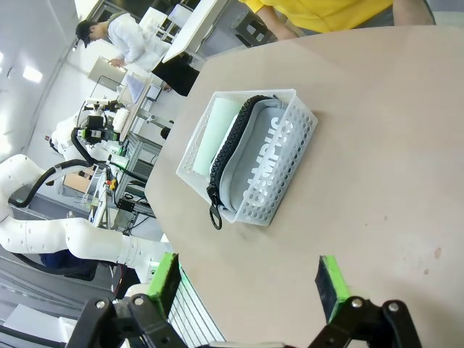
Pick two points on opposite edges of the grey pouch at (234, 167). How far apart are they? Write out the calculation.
Real size ≈ 21.2 cm
Edge pixels: (210, 217), (268, 97)
Apparent size = √((268 − 210)² + (217 − 97)²) = 133 px
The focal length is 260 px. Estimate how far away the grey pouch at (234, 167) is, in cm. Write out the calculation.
Distance from the camera = focal length × real size / apparent size = 260 × 21.2 / 133 = 41.4 cm
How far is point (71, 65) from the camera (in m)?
3.506
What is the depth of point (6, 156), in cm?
309.8
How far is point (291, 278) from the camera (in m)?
0.339
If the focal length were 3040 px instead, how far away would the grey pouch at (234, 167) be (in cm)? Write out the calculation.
Distance from the camera = focal length × real size / apparent size = 3040 × 21.2 / 133 = 484.6 cm
